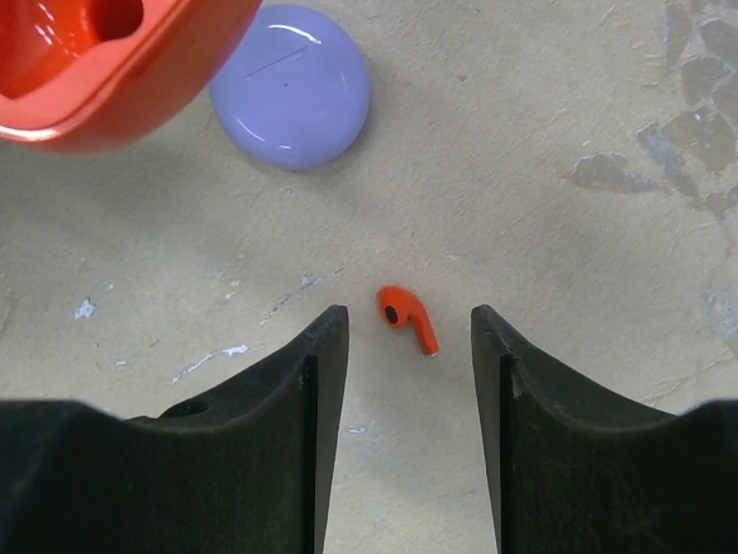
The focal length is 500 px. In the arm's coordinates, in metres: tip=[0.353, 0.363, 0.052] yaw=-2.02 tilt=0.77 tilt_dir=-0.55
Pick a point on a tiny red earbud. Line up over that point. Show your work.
Tiny red earbud: pixel (400, 307)
Going straight down, the gripper lands at: (402, 294)
Gap right in the picture ≈ 0.000 m
Gap up in the picture ≈ -0.004 m
Picture right, in the arm's axes = (cos(yaw), sin(yaw)) = (cos(-2.02), sin(-2.02)) = (-0.434, -0.901)
Picture up, in the arm's axes = (-sin(yaw), cos(yaw)) = (0.901, -0.434)
Move = gap right × picture right + gap up × picture up = 0.000 × (-0.434, -0.901) + (-0.004) × (0.901, -0.434) = (-0.004, 0.002) m
New position = tip + move = (0.353, 0.363) + (-0.004, 0.002) = (0.349, 0.365) m
Distance to move = √((-0.004)² + 0.002²) = 0.004 m
Lined up before moving (within 0.02 m)? 0.004 < 0.02, so yes
